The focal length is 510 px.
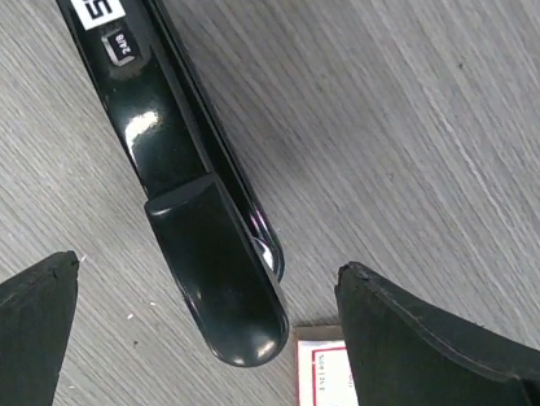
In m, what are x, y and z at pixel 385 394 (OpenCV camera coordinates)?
(0.024, 0.041, 0.110)

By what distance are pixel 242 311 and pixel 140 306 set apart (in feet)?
0.281

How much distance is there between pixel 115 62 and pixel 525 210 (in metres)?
0.180

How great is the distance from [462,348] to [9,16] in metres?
0.184

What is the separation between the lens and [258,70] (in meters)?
0.196

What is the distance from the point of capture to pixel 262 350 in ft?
0.524

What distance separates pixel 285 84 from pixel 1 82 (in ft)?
0.361

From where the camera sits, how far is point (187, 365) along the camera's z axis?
23.7cm

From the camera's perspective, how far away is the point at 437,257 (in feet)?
0.761

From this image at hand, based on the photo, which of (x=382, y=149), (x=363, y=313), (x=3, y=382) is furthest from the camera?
(x=382, y=149)

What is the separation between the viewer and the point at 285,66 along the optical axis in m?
0.197

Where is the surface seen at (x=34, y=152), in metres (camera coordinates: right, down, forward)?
(-0.095, -0.020, 0.196)

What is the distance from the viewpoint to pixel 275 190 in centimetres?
21.3

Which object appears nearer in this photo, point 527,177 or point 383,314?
point 383,314

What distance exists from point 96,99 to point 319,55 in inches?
3.46

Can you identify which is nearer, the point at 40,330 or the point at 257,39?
the point at 40,330

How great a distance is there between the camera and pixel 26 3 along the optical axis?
0.584ft

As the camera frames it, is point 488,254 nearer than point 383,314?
No

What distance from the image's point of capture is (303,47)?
0.195 meters

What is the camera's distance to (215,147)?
0.172 m

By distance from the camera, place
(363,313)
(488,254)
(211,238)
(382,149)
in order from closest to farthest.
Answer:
(363,313), (211,238), (382,149), (488,254)

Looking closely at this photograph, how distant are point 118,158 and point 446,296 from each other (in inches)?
6.22

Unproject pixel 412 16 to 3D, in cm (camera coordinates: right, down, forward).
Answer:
(5.3, -7.0, 19.7)
